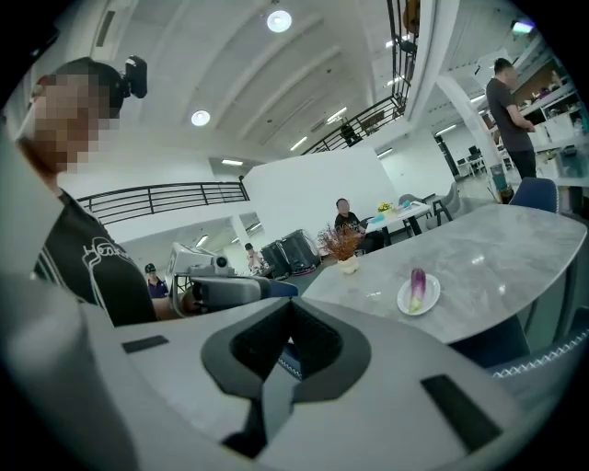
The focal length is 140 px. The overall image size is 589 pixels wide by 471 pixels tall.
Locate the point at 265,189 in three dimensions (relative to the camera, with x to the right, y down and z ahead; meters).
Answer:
(-0.916, -1.440, 4.494)

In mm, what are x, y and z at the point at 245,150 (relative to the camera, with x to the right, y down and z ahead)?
(-2273, -3946, 5887)

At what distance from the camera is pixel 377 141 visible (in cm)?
361.6

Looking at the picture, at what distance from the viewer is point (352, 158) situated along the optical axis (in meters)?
2.898

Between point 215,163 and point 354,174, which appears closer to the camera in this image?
point 354,174

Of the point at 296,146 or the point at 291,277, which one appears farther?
the point at 296,146

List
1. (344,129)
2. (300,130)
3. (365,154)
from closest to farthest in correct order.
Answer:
(365,154) < (344,129) < (300,130)

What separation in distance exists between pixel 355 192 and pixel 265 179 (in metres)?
2.890

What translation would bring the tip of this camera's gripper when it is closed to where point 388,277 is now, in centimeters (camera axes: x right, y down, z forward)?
(40.4, 13.1, 38.8)

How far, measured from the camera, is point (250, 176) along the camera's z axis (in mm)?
4781

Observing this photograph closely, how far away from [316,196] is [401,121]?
3897 mm

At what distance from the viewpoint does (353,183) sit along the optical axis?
2.988 metres

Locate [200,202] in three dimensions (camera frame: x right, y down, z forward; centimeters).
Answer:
(-287.5, -93.4, 380.2)

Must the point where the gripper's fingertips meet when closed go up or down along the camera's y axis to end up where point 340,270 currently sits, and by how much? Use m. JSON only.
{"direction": "down", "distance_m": 0.184}

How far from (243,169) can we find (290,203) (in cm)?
396.4

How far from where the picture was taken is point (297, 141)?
664.4 centimetres

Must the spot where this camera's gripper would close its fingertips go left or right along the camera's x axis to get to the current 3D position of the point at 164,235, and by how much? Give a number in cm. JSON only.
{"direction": "left", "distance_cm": 357.8}

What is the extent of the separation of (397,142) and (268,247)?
6.110 metres

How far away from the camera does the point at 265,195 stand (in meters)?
4.539

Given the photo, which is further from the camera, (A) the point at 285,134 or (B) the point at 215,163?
(A) the point at 285,134

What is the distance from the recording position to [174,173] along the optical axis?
135.28 inches

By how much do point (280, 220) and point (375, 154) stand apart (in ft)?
10.436

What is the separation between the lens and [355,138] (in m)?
4.189

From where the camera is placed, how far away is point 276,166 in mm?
4086

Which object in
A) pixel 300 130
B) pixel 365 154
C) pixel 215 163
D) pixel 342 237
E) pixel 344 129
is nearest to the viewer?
pixel 342 237

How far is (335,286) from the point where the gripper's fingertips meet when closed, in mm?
643

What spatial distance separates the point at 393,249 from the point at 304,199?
10.685 ft
